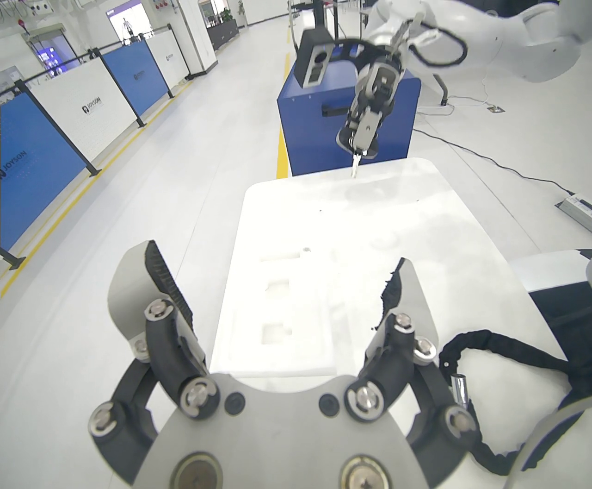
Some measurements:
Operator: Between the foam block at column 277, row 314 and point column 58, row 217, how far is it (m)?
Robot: Roughly 3.101 m
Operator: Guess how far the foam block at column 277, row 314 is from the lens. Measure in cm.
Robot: Roughly 42.0 cm
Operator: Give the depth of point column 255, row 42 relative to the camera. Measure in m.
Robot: Roughly 5.259 m
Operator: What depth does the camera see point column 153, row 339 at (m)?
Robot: Roughly 0.074 m
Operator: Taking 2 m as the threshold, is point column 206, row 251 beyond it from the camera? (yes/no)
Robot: No
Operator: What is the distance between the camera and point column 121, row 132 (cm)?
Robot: Roughly 332.0 cm
